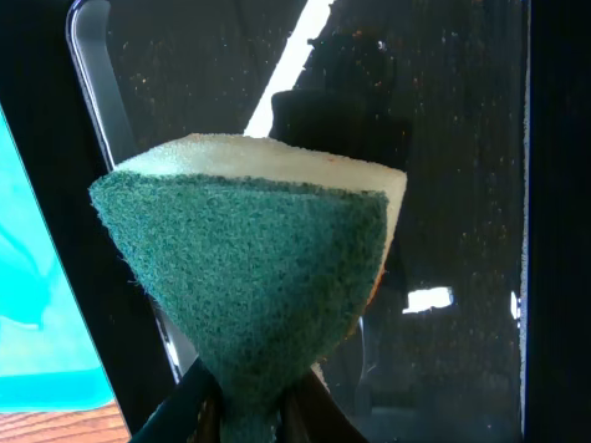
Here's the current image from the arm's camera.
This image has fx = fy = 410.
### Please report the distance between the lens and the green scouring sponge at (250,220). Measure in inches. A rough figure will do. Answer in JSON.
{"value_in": 3}

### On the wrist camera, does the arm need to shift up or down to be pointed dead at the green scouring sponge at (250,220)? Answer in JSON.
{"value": "up"}

